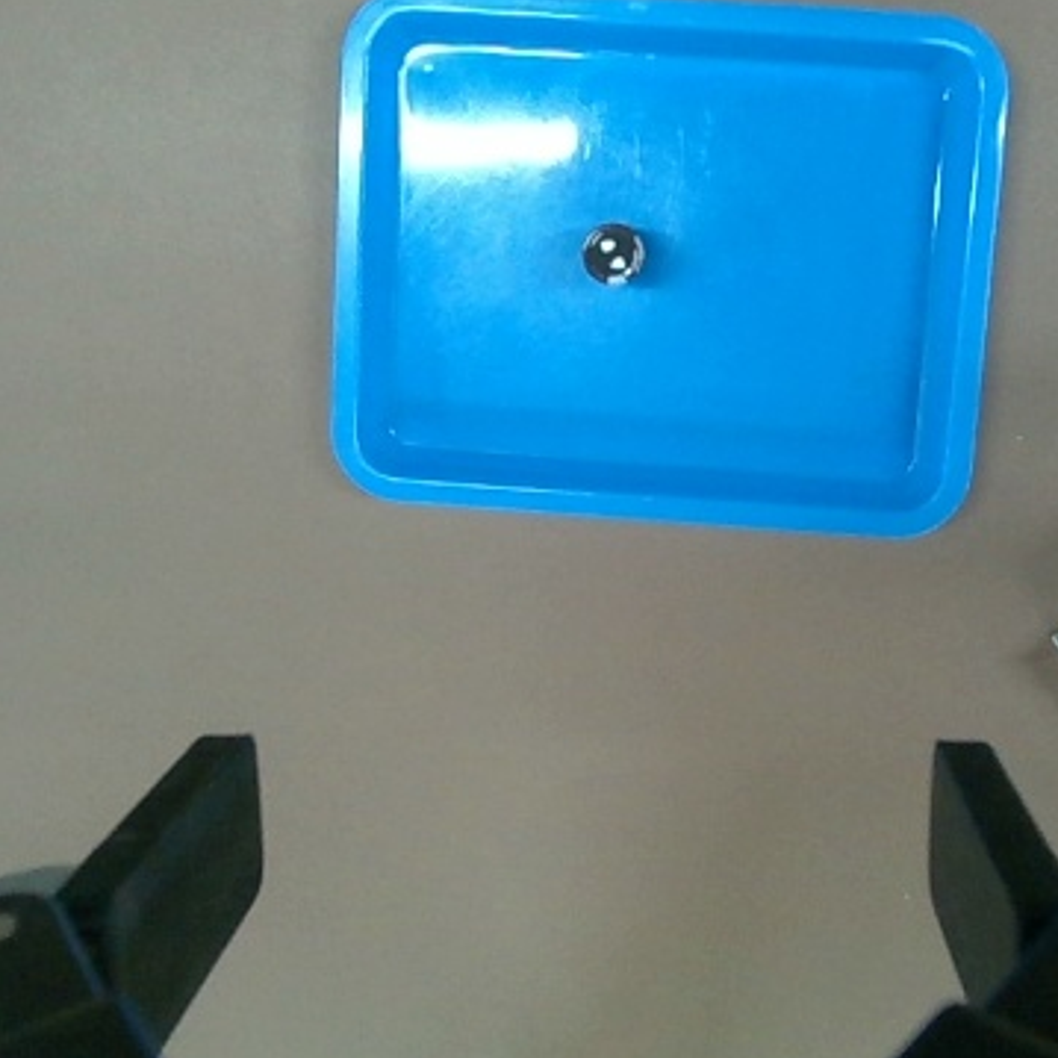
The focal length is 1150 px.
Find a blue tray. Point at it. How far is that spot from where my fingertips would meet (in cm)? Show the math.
Where the fingertips would meet: pixel (594, 804), depth: about 16.4 cm
Blue tray: pixel (791, 160), depth: about 60.1 cm
Forward = object depth - fingertip depth = 60.1 - 16.4 = 43.7 cm
Right of the fingertips: about 7.6 cm
Down from the fingertips: about -17.3 cm
Straight-line distance = sqrt(forward^2 + right^2 + down^2) = sqrt(43.7^2 + 7.6^2 + (-17.3)^2) = 47.6 cm
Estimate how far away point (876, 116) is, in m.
0.60
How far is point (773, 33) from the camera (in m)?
0.56
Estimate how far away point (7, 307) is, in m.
0.62
